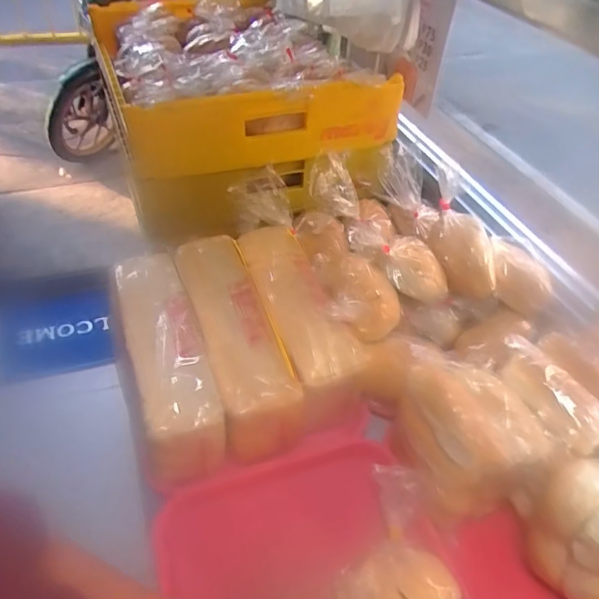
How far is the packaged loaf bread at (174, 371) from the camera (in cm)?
68.1
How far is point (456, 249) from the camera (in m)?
0.696
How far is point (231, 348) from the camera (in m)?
0.649
